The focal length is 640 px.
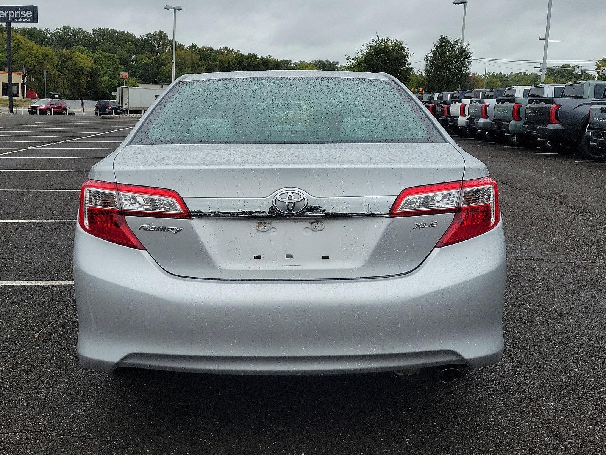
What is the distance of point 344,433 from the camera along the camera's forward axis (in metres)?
2.72

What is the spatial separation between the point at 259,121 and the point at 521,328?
2134mm

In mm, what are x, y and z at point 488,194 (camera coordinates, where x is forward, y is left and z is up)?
(2562, -736, 130)

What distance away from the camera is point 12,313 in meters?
4.20

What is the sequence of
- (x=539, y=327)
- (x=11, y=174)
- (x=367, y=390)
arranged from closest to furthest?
(x=367, y=390)
(x=539, y=327)
(x=11, y=174)

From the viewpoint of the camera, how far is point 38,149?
1656 centimetres

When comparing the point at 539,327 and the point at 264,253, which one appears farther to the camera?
the point at 539,327

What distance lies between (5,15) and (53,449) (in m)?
60.3

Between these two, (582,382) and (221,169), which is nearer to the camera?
(221,169)

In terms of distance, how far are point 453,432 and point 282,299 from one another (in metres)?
1.03

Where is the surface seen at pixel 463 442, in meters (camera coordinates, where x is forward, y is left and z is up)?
(2.68, -0.67, -0.89)

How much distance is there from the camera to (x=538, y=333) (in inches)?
155

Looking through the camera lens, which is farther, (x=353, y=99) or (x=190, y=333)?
(x=353, y=99)

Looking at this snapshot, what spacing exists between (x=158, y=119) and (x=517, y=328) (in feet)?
8.16

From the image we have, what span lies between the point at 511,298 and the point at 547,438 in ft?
6.53

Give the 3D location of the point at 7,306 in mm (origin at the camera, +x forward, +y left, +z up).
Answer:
(4336, 1992, -529)

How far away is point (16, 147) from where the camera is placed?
17297 millimetres

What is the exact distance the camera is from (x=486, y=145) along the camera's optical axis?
2008 cm

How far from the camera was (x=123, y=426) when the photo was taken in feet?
9.09

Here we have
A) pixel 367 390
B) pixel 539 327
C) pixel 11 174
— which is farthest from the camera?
pixel 11 174

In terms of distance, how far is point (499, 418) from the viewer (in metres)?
2.88

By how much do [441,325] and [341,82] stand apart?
163 cm

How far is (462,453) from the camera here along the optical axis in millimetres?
2596
